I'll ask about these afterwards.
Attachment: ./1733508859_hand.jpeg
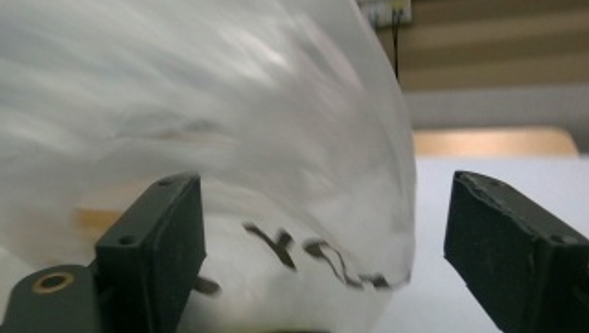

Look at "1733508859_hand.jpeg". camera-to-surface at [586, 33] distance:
4.0 ft
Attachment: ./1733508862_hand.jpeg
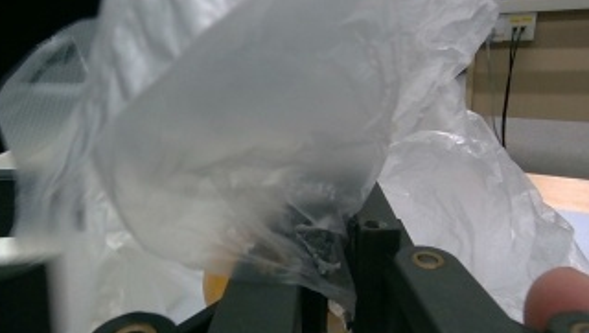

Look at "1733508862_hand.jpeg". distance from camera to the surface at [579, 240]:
1.0 ft
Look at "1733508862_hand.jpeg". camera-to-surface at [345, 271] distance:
0.3 ft
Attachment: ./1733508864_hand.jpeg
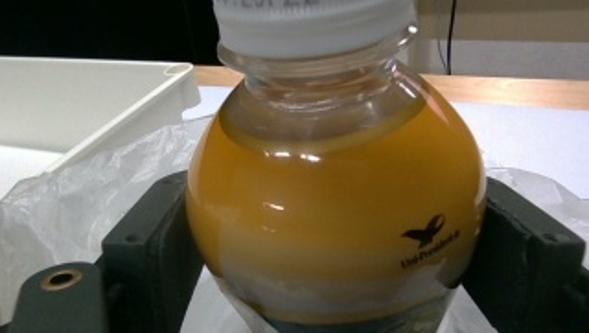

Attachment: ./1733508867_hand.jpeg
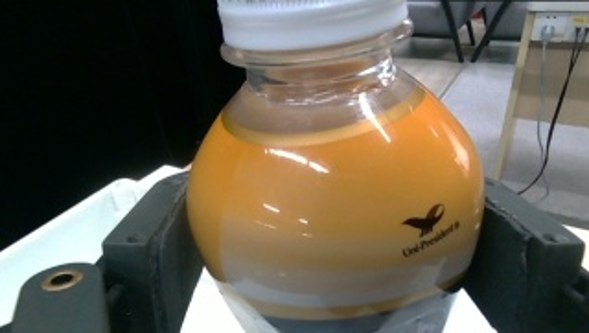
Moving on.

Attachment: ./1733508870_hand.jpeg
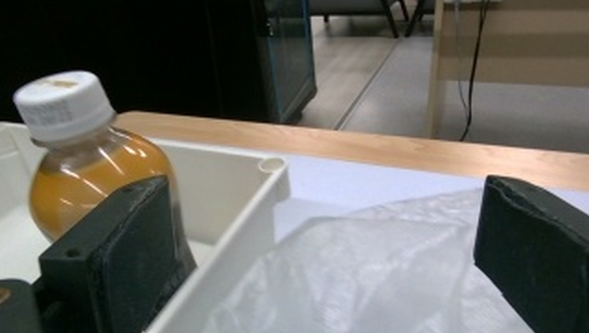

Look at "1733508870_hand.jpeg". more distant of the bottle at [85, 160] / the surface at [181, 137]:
The surface at [181, 137]
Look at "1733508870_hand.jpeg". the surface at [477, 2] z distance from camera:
4.1 ft
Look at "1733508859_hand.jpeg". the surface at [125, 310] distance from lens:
0.2 ft
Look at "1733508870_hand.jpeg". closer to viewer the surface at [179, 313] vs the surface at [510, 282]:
The surface at [510, 282]
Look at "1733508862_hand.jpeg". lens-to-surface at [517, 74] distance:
4.3 ft
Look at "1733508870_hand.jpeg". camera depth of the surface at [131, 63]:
4.7 ft
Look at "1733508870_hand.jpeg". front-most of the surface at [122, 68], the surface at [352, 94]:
The surface at [122, 68]
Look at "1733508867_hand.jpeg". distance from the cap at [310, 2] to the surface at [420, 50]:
11.9 ft
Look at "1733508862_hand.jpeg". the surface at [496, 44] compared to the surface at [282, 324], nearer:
The surface at [282, 324]
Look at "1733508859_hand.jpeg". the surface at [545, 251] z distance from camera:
0.2 ft
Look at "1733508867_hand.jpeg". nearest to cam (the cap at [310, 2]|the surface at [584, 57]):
The cap at [310, 2]
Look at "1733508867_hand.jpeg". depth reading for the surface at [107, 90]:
3.9 ft
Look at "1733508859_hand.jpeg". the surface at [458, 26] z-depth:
4.4 ft
